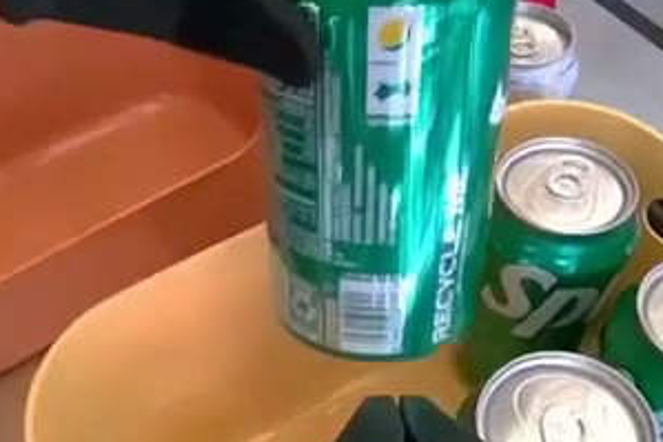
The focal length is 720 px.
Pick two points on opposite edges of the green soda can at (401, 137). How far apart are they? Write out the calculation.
Real size ≈ 5.9 cm
Opposite edges: (270, 135), (494, 139)
Size in the image = √((494 - 270)² + (139 - 135)²) = 224 px
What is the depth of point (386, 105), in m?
0.172
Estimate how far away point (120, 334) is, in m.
0.269
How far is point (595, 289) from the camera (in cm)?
28.3
